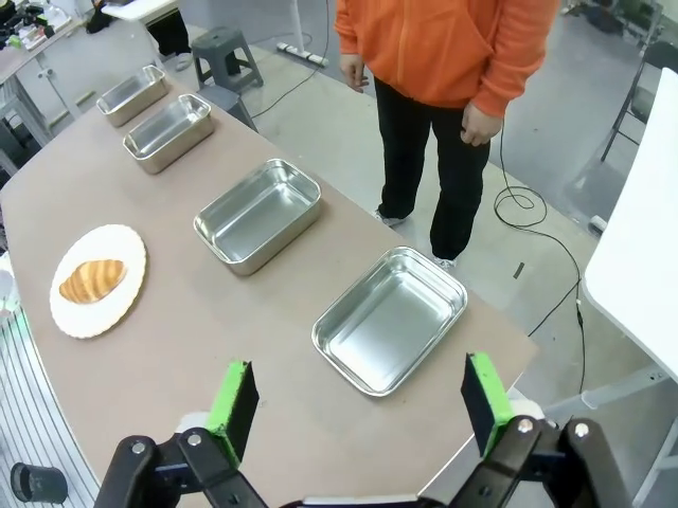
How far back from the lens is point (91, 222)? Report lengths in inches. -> Approx. 25.9 inches
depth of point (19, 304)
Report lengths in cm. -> Approx. 75.6 centimeters
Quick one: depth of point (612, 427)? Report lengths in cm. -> Approx. 114.1 centimeters
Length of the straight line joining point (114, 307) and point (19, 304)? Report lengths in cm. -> Approx. 53.1 centimeters
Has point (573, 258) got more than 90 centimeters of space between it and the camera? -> Yes
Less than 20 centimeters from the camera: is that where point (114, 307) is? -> No
